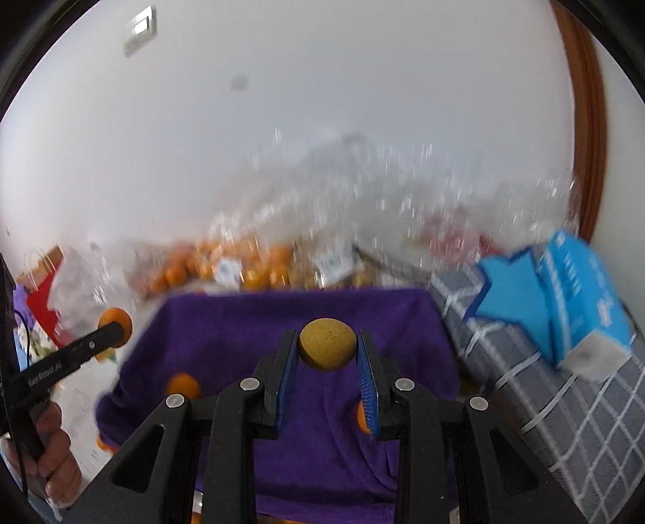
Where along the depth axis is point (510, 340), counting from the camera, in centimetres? Depth: 15.8 cm.
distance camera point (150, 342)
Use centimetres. 24.3 cm from the camera.
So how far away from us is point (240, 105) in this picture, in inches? It's roughly 11.7 in from the lens.
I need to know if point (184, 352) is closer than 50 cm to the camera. yes
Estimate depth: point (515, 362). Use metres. Depth: 0.140 m.
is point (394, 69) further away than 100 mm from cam yes
